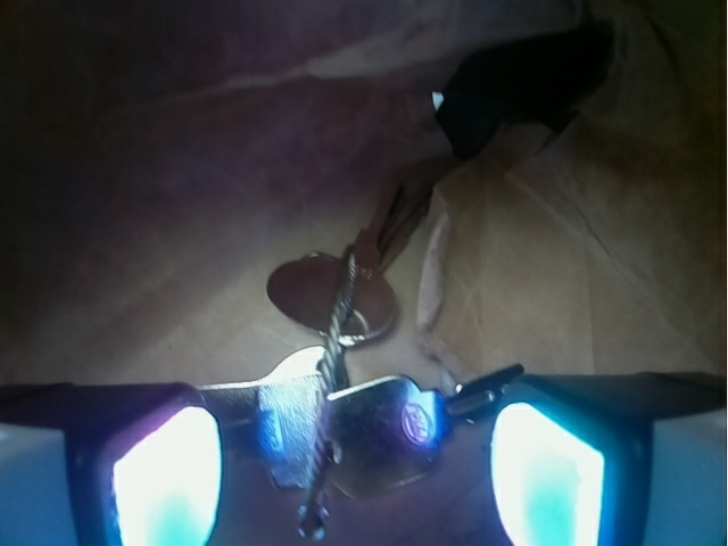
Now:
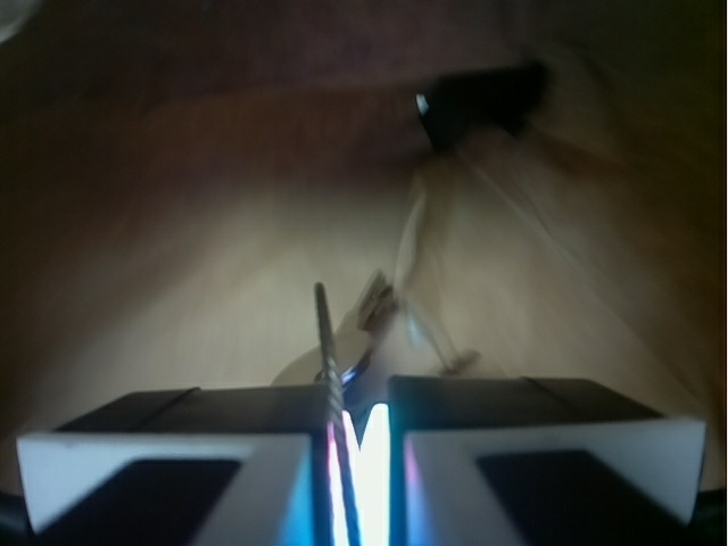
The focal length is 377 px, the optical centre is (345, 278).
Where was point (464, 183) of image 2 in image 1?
[495, 194]
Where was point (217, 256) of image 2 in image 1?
[189, 301]
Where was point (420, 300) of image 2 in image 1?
[451, 347]
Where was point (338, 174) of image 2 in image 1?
[337, 190]
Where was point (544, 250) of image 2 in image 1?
[603, 273]
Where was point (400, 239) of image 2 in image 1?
[421, 268]
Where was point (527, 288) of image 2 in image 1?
[586, 322]
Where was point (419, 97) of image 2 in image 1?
[433, 90]
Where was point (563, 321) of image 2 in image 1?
[635, 362]
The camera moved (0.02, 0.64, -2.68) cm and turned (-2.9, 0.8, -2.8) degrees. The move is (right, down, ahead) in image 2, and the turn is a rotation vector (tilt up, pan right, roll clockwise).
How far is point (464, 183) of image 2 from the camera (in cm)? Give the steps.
In image 1: (495, 194)
Lens distortion: small
With the camera's turn undone = (495, 194) rotated by (2.9, -0.8, 2.8) degrees = (495, 182)
Disparity in x = 495 − 464 = 31 px
Pixels from centre = 495 − 345 = 150 px
Depth = (focal length × move right − pixels from centre × move ahead) / disparity = (377 × 0.02 − 150 × (-2.68)) / 31 = (7.54 − (-402)) / 31 = 409.54 / 31 = 13.2 cm
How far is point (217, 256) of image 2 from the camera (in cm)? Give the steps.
In image 1: (189, 301)
Lens distortion: small
With the camera's turn undone = (189, 301) rotated by (2.9, -0.8, 2.8) degrees = (183, 274)
Disparity in x = 183 − 217 = -34 px
Pixels from centre = 183 − 345 = -162 px
Depth = (focal length × move right − pixels from centre × move ahead) / disparity = (377 × 0.02 − (-162) × (-2.68)) / (-34) = (7.54 − 434.16) / (-34) = -426.62 / (-34) = 12.5 cm
